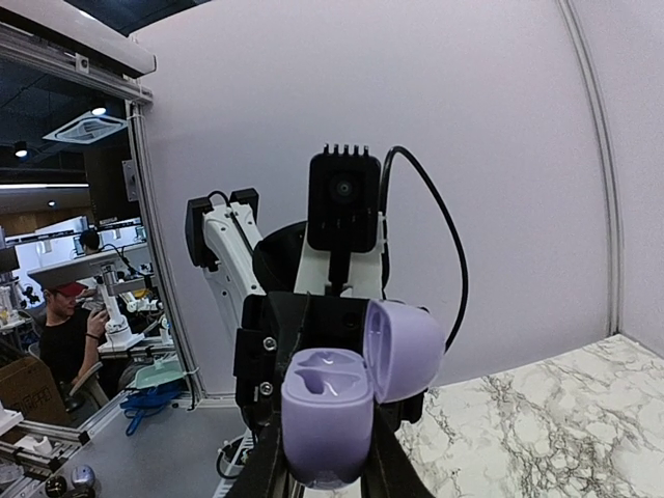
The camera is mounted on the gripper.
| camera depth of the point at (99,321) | 135.2 cm |
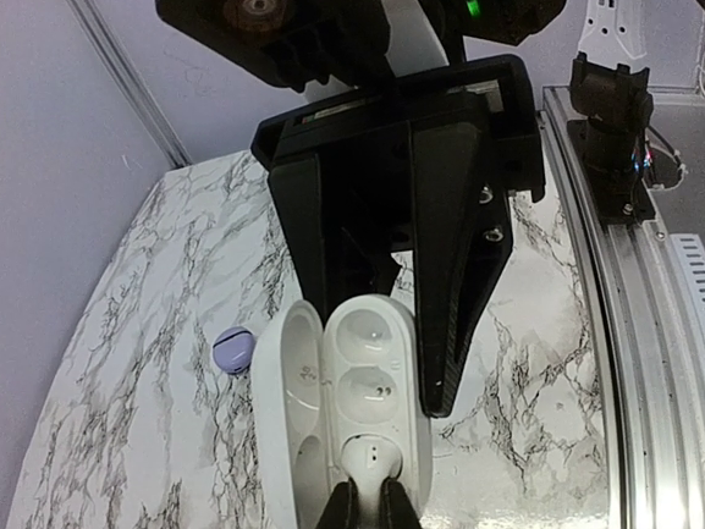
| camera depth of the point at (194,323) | 47.6 cm |
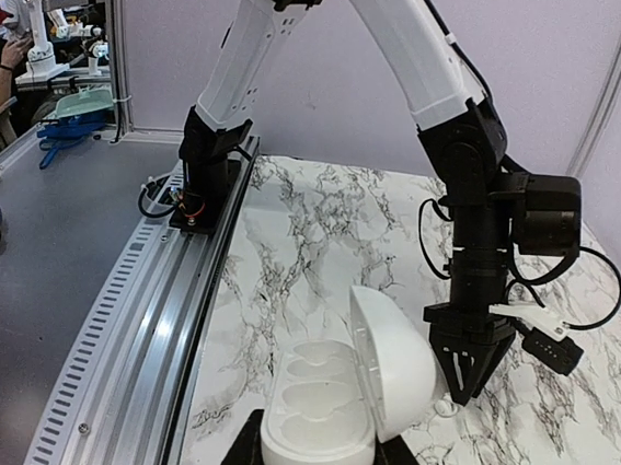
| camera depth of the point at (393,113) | 70.9 cm |
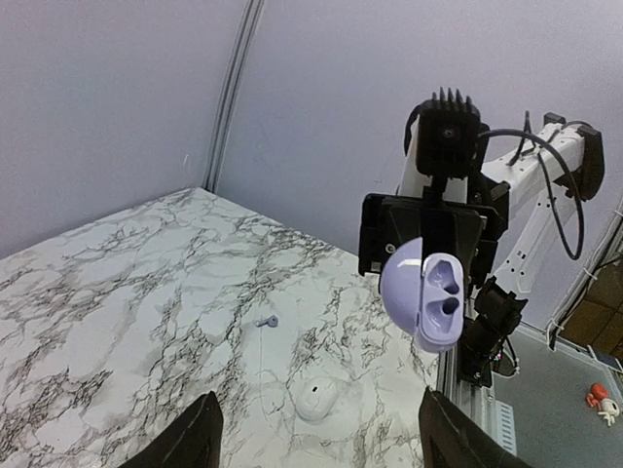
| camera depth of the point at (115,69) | 47.7 cm |
